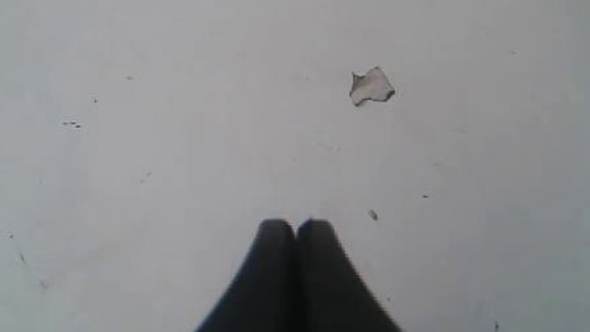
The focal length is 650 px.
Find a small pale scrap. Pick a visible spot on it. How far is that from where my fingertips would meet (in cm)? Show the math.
Where the fingertips would meet: pixel (295, 267), depth ≈ 12.0 cm
Small pale scrap: pixel (372, 87), depth ≈ 30.5 cm
Forward = object depth − fingertip depth = 30.5 − 12.0 = 18.5 cm
Right of the fingertips ≈ 3.9 cm
Down from the fingertips ≈ -3.5 cm
Total distance = √(forward² + right² + down²) = √(18.5² + 3.9² + (-3.5)²) = 19.2 cm
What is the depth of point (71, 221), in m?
0.27
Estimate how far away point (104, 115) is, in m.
0.31
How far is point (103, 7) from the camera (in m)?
0.36
